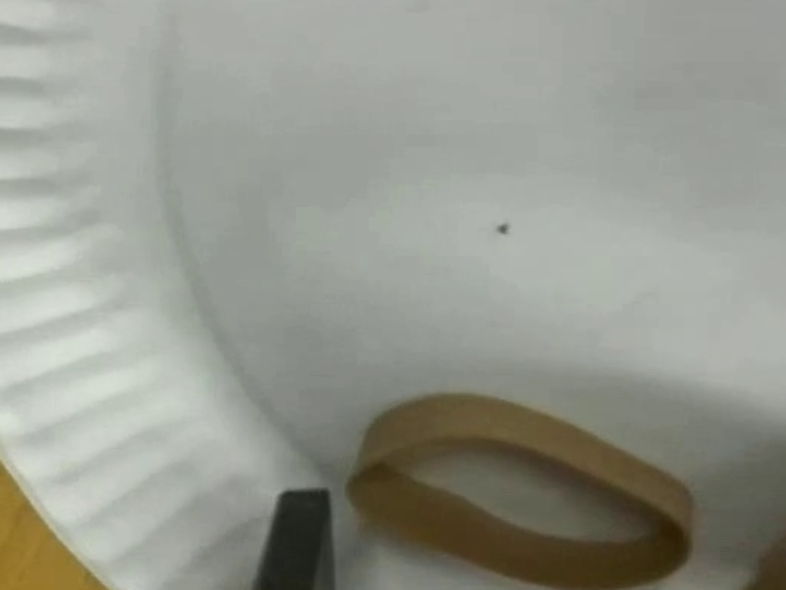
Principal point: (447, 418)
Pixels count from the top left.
Operator: Taking the camera as the origin, where is the brown strip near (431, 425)? Express it as x, y, z in mm along x right, y down, z forward.
Robot: (-1, 2, 178)
